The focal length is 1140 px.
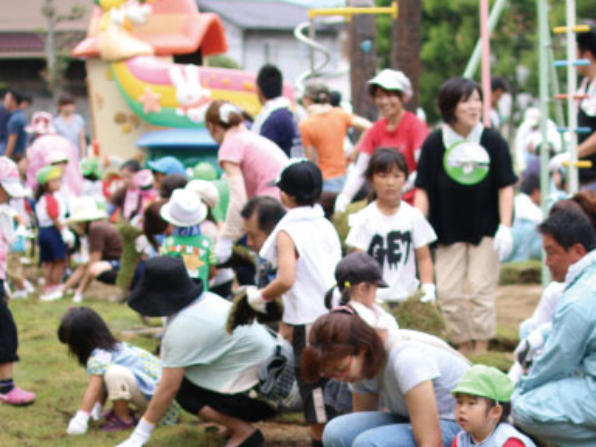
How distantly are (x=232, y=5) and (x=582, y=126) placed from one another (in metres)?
29.0

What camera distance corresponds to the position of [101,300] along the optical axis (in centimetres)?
987

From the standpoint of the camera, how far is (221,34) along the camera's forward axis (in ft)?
52.2

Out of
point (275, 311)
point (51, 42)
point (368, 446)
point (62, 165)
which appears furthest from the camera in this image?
point (51, 42)

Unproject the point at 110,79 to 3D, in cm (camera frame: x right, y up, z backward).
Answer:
(-242, 185, -1486)

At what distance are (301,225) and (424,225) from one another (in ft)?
3.43

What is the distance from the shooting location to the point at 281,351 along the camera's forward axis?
5.30 metres

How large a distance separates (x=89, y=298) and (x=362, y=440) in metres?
6.21

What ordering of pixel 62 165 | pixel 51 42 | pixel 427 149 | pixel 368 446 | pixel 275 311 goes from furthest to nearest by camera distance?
pixel 51 42 > pixel 62 165 > pixel 427 149 > pixel 275 311 > pixel 368 446

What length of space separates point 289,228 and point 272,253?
0.15 metres

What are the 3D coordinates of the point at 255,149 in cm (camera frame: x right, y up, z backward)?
(-26, 44, -687)

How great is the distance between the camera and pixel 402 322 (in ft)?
19.3

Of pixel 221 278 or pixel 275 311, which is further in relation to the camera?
pixel 221 278

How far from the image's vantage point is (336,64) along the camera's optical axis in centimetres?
3534

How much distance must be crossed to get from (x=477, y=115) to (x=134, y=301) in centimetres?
232

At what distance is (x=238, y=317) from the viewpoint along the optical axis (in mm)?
5204

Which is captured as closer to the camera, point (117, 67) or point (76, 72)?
point (117, 67)

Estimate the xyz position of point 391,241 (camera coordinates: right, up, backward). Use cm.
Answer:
(49, -9, -600)

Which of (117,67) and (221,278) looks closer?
(221,278)

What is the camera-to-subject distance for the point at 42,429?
5.71m

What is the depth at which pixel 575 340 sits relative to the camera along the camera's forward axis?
4456mm

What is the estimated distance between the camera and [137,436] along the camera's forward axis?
17.0 feet

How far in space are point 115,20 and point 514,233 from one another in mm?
6385
